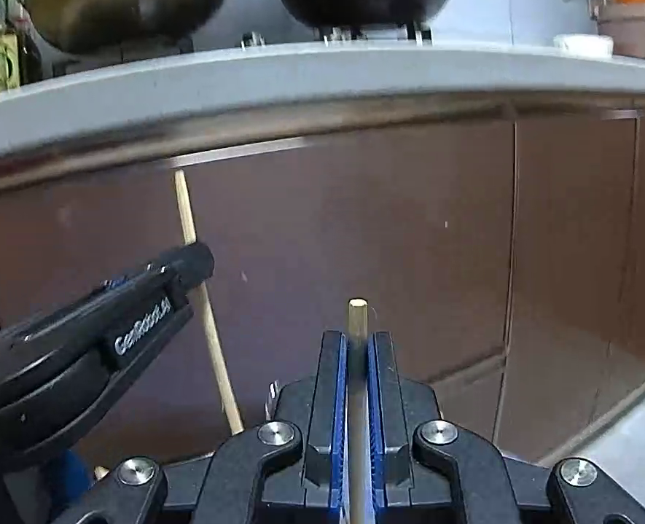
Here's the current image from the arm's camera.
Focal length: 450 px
Out of the point at (577, 26) and the point at (457, 151), the one further from the camera is the point at (577, 26).
Measured point to point, the point at (329, 308) and the point at (339, 92) are 20.5cm apart.
Between the point at (58, 283) and the point at (457, 151), the distance is 39.9cm.
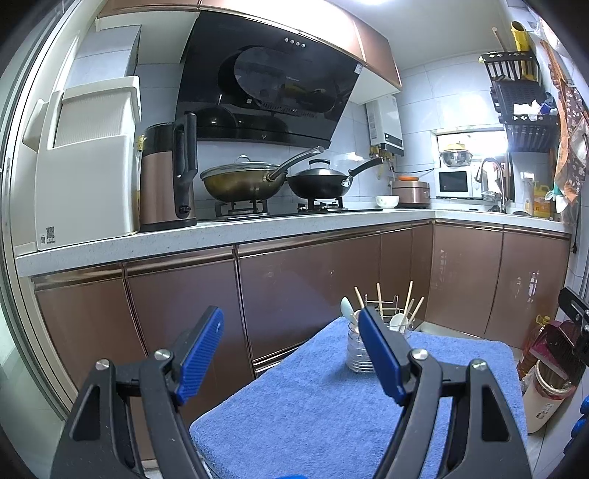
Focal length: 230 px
Out of the point at (332, 252) and the point at (102, 220), the one further from the camera is the point at (332, 252).
Measured point to point, the point at (102, 220) and the point at (423, 183) are 181.3cm apart.
Between the point at (313, 213) and the point at (194, 429), the distance is 71.5cm.
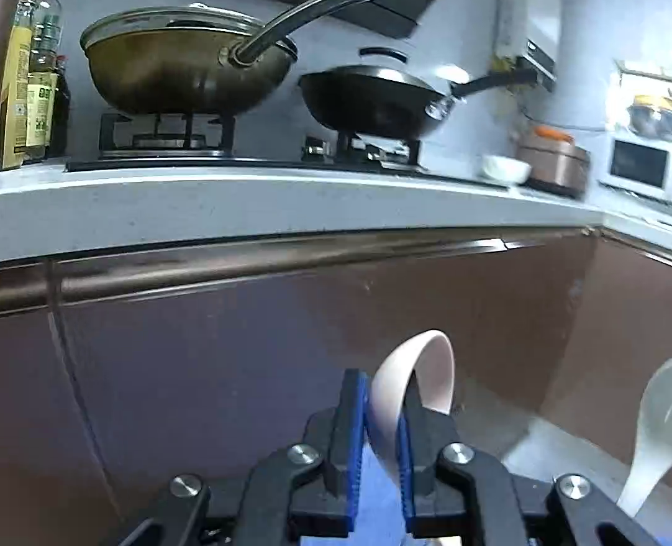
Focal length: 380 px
Out of the point at (286, 194) and the point at (595, 331), the one further from the camera is the point at (595, 331).
Measured point to point, the point at (199, 259) and the point at (584, 223) are 85.0cm apart.
Between the point at (669, 132) and the point at (595, 331), the distance is 90.4cm.
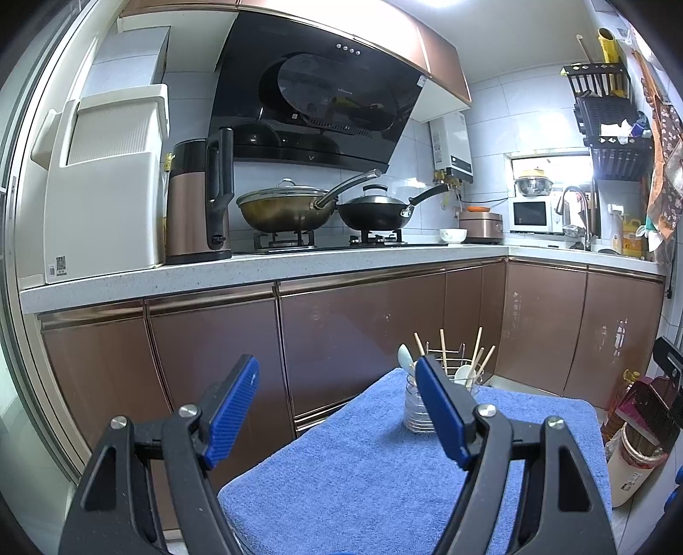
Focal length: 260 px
Out of the point at (371, 237) and the point at (319, 258), the one further from the camera is the point at (371, 237).
Measured point to point, the point at (371, 237) and the point at (387, 319) are 47.0cm apart.
Between the point at (319, 258) and the point at (447, 311), the distance is 52.8cm.
